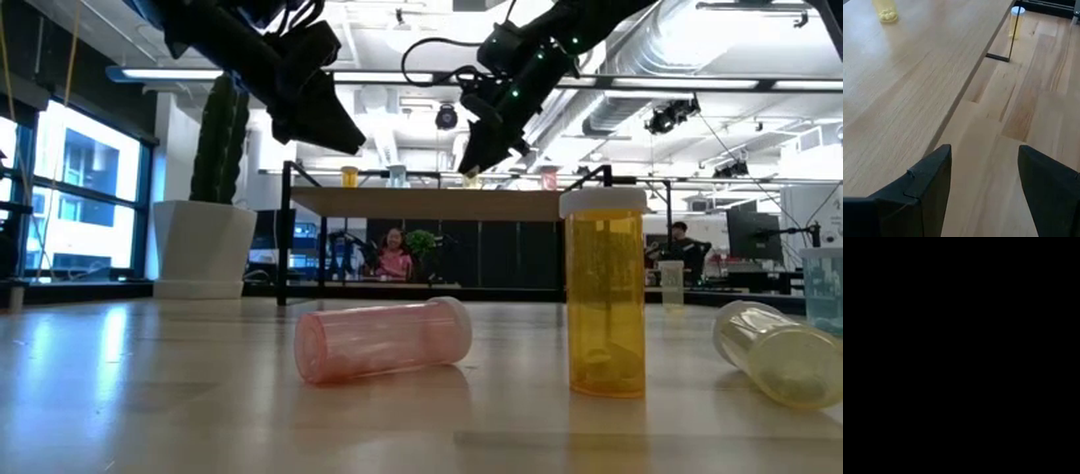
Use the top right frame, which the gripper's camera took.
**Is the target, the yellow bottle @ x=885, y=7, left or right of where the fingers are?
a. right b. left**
b. left

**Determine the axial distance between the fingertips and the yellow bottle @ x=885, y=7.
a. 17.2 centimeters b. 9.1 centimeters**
a. 17.2 centimeters

